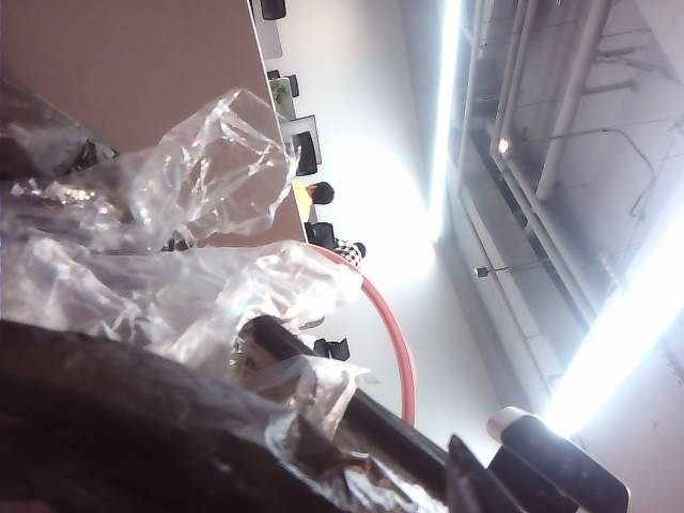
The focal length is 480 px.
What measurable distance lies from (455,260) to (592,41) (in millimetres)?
3286

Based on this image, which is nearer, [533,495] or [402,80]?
[533,495]

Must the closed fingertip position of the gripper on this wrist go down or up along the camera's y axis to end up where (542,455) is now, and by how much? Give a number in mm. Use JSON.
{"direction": "down", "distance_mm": 67}

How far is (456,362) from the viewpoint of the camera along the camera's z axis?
5403mm

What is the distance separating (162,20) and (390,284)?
5.681 metres

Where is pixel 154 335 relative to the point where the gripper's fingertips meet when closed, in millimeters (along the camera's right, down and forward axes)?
(-54, -13, 63)

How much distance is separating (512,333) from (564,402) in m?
1.375

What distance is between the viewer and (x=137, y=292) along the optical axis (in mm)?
169

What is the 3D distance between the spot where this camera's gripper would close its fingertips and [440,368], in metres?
5.464

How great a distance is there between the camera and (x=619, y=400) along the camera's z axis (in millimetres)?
3201

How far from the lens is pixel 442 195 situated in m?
6.342

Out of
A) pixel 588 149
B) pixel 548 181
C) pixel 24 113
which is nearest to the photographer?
pixel 24 113

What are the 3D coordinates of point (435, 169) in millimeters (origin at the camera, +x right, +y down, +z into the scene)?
(1057, -1113, 6083)

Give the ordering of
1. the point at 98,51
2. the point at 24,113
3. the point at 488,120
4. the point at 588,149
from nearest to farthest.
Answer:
the point at 24,113 < the point at 98,51 < the point at 588,149 < the point at 488,120

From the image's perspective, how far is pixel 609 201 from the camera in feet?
12.967

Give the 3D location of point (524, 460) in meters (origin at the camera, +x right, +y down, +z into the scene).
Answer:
(0.091, 0.106, 0.256)

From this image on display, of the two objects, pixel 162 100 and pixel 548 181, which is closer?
pixel 162 100

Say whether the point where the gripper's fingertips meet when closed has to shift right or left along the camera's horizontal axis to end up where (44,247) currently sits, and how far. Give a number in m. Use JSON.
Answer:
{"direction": "left", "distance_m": 0.101}

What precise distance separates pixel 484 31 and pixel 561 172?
1.621 m

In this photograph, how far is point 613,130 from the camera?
12.212ft

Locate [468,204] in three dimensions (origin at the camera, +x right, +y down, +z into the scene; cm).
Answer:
(144.6, -65.9, 597.8)

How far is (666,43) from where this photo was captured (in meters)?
2.266

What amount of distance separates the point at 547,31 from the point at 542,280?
7.951 feet

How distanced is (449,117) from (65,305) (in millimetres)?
5545

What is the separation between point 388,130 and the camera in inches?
242.67

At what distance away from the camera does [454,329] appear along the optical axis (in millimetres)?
5704

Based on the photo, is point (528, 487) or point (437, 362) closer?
point (528, 487)
